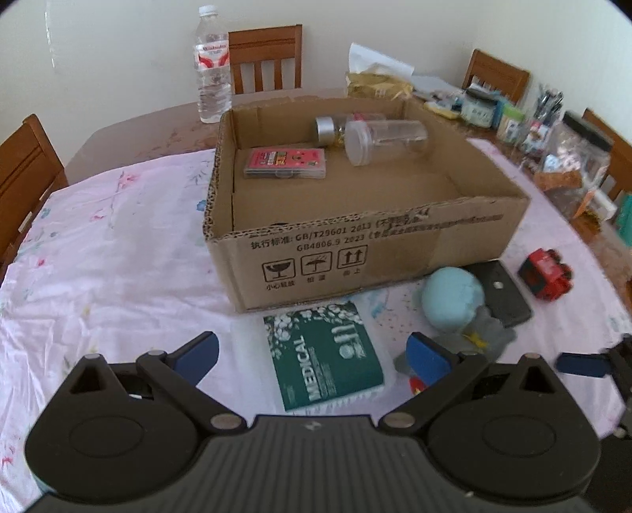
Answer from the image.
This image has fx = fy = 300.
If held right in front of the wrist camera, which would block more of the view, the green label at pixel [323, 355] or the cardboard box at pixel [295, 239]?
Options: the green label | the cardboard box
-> the cardboard box
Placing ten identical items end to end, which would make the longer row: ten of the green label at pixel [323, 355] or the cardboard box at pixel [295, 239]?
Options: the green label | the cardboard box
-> the cardboard box
